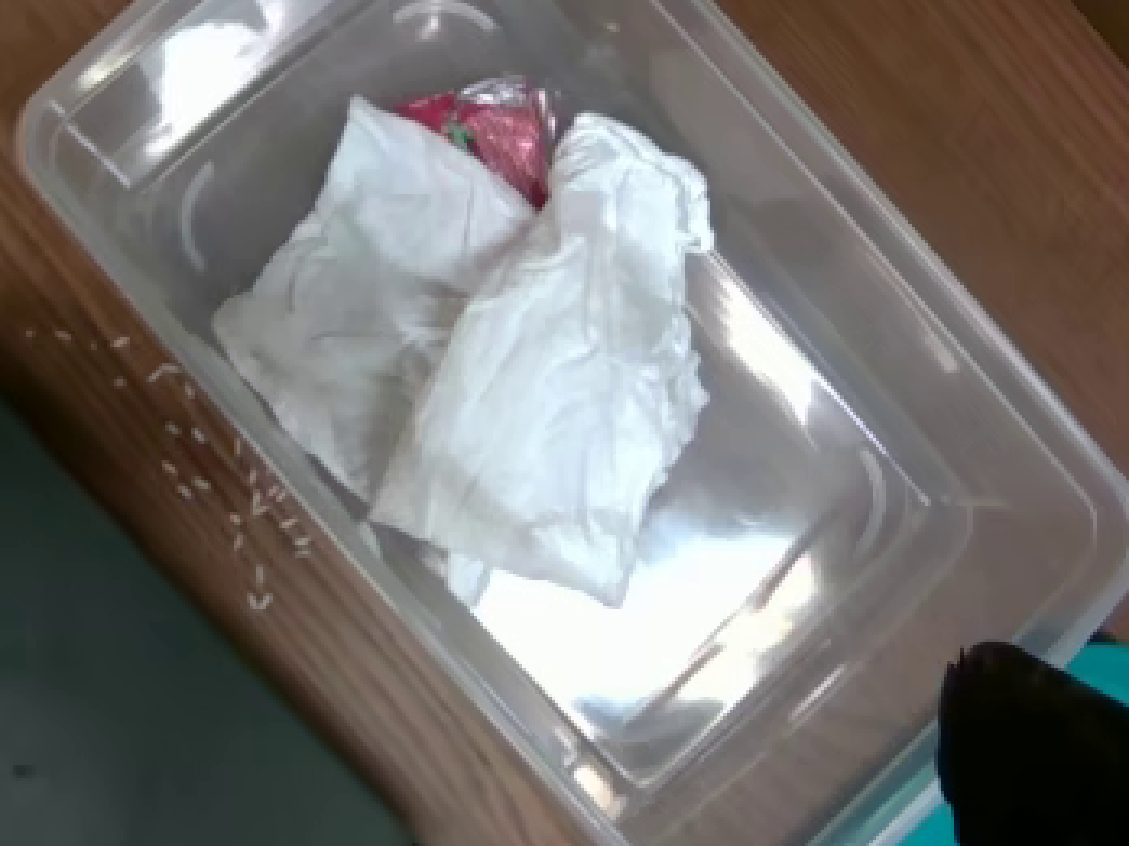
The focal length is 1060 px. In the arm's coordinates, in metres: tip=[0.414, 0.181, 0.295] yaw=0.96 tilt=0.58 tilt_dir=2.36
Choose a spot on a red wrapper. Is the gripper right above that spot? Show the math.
Red wrapper: at (494, 115)
Where the gripper would land: (359, 513)
Error right in the picture ~ 0.048 m
Error up in the picture ~ 0.141 m
Picture right, in the arm's axes = (cos(yaw), sin(yaw)) = (cos(0.96), sin(0.96)) = (0.574, 0.819)
Picture up, in the arm's axes = (-sin(yaw), cos(yaw)) = (-0.819, 0.574)
Move = error right * picture right + error up * picture up = 0.048 * (0.574, 0.819) + 0.141 * (-0.819, 0.574) = (-0.088, 0.120) m
New position = tip + move = (0.414, 0.181) + (-0.088, 0.120) = (0.326, 0.301) m
Length of the move = sqrt((-0.088)**2 + 0.120**2) = 0.149 m
Lined up (within 0.02 m)? 0.149 >= 0.02, so no
